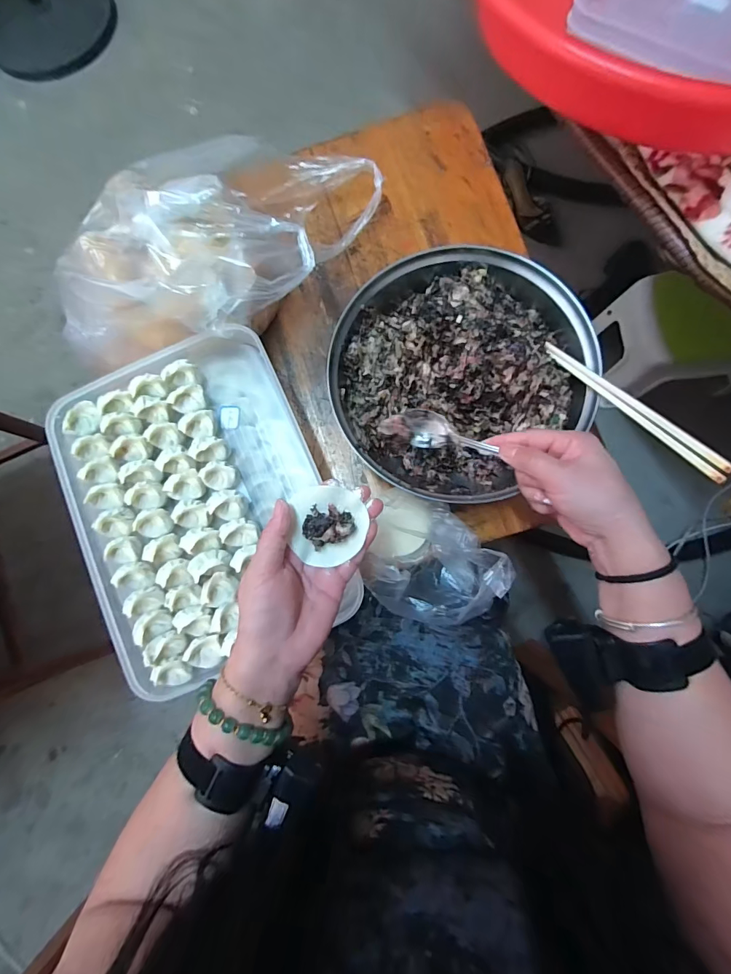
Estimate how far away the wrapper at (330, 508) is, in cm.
35.2
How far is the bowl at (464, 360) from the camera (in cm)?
45.7
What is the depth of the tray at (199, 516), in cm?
45.5
